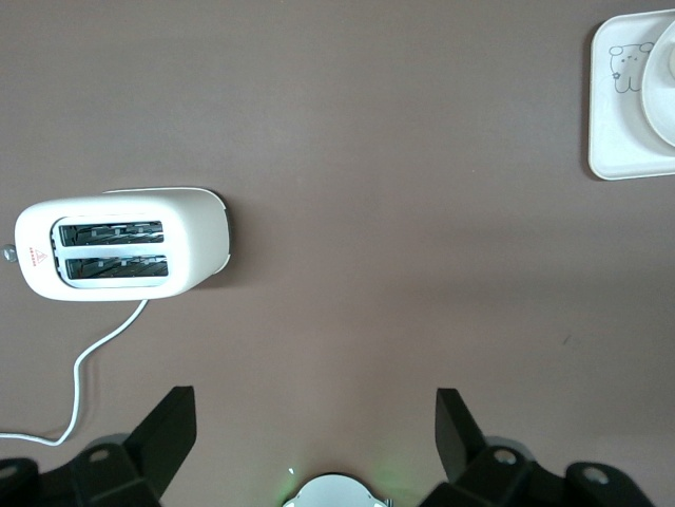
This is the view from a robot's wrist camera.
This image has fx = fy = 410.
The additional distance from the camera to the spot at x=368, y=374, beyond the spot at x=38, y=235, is 19.3 centimetres.
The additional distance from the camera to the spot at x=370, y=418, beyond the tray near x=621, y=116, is 11.8 centimetres.
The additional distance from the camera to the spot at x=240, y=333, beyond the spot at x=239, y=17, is 9.9 centimetres.
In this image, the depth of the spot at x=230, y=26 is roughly 58.0 centimetres.
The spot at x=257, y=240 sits 64.2 centimetres from the camera.
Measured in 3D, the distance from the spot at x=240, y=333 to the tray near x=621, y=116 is 66.3 centimetres.
